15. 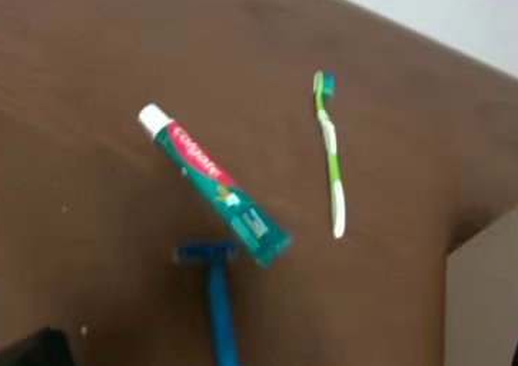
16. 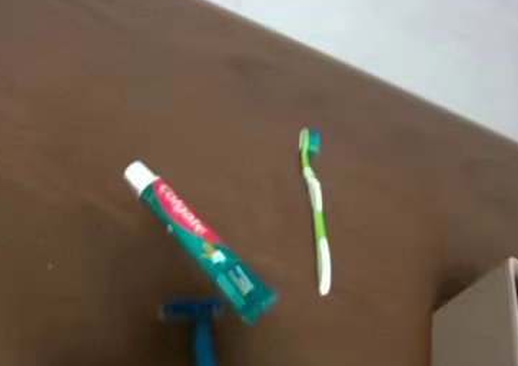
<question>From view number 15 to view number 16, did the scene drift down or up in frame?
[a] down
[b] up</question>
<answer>a</answer>
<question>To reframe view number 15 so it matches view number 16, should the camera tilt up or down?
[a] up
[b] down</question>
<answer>a</answer>
